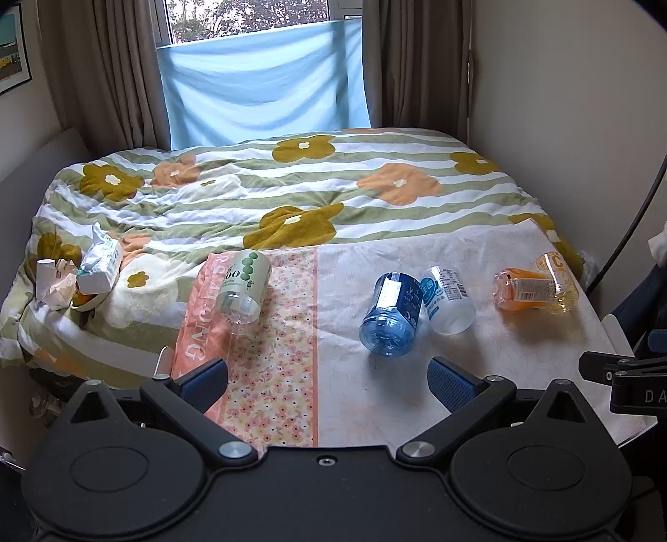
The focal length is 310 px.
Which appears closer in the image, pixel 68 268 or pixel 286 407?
pixel 286 407

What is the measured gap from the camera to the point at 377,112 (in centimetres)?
145.3

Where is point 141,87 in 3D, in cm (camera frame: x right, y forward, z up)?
(-94.7, 112.0, 103.1)

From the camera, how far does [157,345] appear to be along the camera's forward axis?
656mm

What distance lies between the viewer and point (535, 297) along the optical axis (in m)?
0.358

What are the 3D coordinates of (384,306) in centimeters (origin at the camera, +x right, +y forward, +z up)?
(6.2, 33.9, -1.8)

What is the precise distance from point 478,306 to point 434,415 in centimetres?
17.9

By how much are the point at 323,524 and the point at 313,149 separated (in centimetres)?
128.3

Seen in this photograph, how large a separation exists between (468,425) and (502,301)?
1.214 feet

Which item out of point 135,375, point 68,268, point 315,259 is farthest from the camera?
point 68,268

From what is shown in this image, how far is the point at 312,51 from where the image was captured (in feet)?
4.144

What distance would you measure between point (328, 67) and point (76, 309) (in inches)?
61.89

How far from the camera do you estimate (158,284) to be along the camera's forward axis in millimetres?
720

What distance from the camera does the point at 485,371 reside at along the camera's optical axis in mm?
338

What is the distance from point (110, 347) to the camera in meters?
0.655

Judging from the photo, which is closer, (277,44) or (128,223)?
(128,223)

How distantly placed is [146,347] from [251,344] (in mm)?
438

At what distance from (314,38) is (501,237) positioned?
1440mm

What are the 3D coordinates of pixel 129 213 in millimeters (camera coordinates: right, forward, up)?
(-755, 984, 292)

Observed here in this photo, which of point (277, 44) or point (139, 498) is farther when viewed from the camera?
point (277, 44)

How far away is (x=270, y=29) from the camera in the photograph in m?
1.148

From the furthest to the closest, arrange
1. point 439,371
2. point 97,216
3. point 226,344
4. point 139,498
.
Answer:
point 97,216 > point 226,344 > point 439,371 > point 139,498

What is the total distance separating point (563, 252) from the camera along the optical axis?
62.9 centimetres
